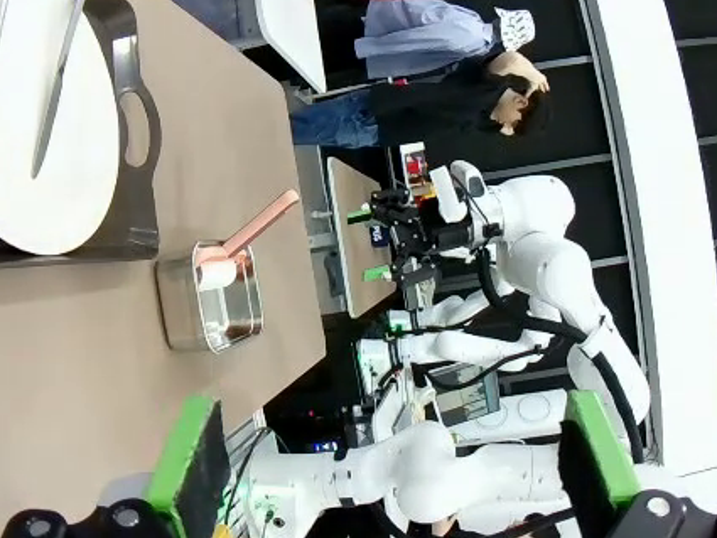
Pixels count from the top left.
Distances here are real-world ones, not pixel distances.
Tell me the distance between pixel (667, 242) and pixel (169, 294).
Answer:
~4.42 m
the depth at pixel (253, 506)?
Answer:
~1.08 m
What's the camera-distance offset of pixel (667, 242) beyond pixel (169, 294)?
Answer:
~3.60 m
